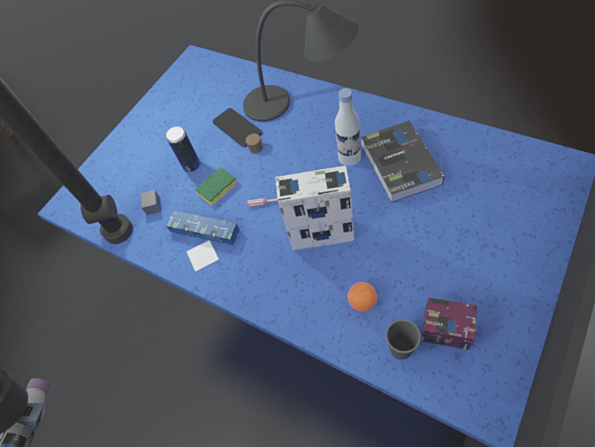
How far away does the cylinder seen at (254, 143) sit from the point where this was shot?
Around 1.30 m

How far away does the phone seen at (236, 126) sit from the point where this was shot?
Around 1.39 m

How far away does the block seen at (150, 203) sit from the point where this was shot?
Around 1.24 m

